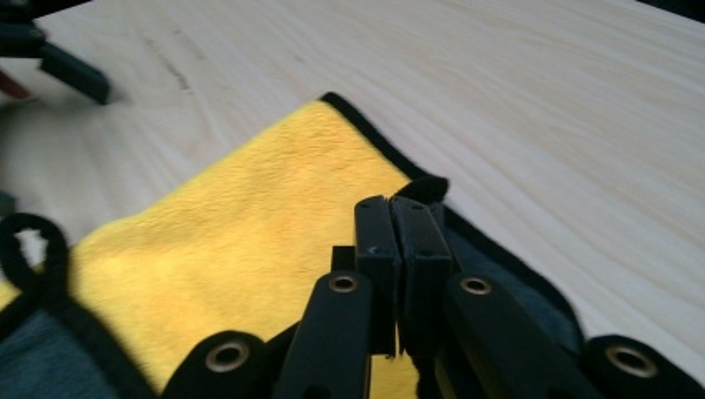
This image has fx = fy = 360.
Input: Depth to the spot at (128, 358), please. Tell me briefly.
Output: The spot at (128, 358) is at a depth of 0.143 m.
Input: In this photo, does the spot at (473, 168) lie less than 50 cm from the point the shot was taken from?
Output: yep
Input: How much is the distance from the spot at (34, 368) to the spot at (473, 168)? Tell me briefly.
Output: From the spot at (34, 368) to the spot at (473, 168) it is 0.219 m.
